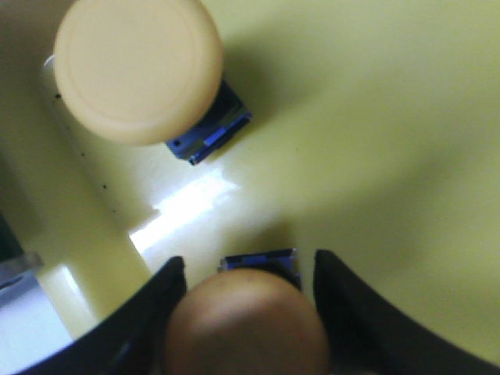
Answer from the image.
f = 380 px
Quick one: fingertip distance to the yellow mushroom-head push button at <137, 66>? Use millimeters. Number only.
70
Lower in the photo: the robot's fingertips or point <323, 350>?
point <323, 350>
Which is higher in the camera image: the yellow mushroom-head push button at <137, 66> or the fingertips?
the yellow mushroom-head push button at <137, 66>
